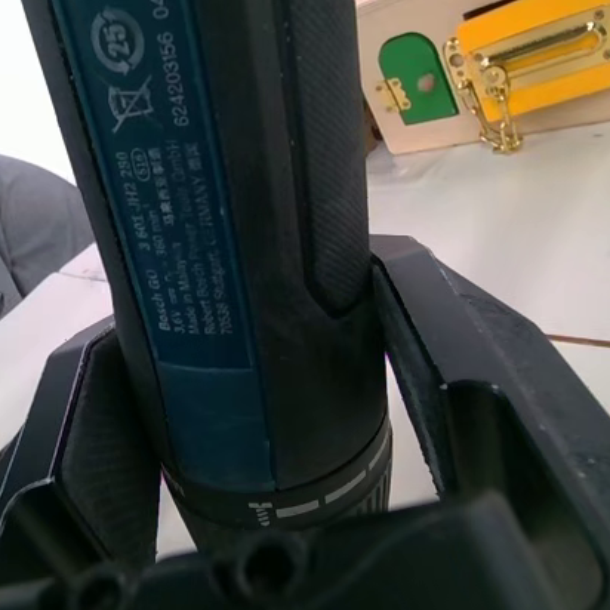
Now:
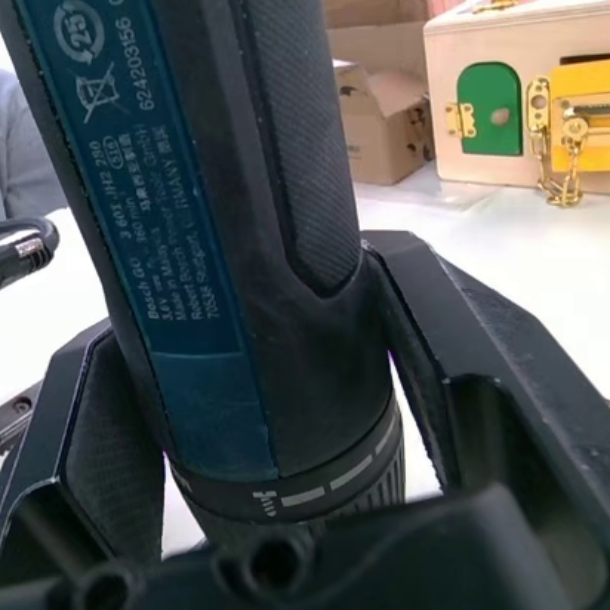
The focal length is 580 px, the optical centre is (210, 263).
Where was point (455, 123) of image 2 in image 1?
[389, 99]
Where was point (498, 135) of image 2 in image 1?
[430, 100]
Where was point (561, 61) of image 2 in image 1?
[465, 17]
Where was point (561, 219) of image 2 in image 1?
[509, 166]
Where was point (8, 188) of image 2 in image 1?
[12, 262]
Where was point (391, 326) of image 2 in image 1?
on the gripper
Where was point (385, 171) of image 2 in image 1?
hidden
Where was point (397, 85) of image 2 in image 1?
hidden
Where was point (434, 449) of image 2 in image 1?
on the gripper
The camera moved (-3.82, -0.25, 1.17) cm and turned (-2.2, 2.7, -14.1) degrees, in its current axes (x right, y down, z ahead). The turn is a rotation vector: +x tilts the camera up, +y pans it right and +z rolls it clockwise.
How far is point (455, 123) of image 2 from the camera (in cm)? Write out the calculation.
Same point in image 1: (389, 99)
Lens distortion: small
Corrected for the turn = (389, 99) rotated by (2.2, -2.7, 14.1) degrees = (398, 123)
Parallax in x = 398 - 455 = -57 px
Pixels from centre = 398 - 210 = 188 px
Depth = (focal length * move right - pixels from centre * move ahead) / parallax = (580 * (-3.82) - 188 * 1.17) / (-57) = (-2215.6 - 219.96) / (-57) = -2435.56 / (-57) = 42.7 cm
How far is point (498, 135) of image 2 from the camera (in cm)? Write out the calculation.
Same point in image 1: (430, 100)
Lens distortion: small
Corrected for the turn = (430, 100) rotated by (2.2, -2.7, 14.1) degrees = (437, 134)
Parallax in x = 437 - 498 = -61 px
Pixels from centre = 437 - 210 = 227 px
Depth = (focal length * move right - pixels from centre * move ahead) / parallax = (580 * (-3.82) - 227 * 1.17) / (-61) = (-2215.6 - 265.59) / (-61) = -2481.19 / (-61) = 40.7 cm
